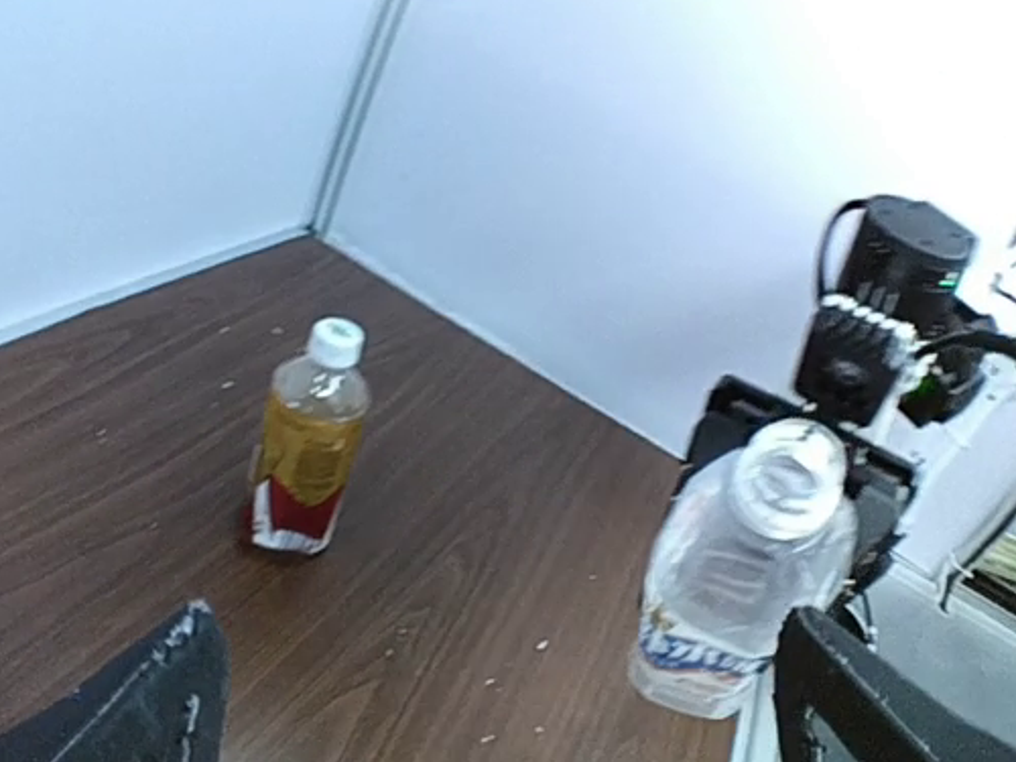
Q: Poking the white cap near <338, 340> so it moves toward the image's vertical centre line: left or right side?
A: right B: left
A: B
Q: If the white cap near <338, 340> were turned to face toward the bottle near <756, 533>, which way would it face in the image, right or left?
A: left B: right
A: B
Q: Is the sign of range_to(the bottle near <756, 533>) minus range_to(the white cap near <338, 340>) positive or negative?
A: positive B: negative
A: B
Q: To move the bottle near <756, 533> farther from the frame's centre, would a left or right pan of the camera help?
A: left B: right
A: A
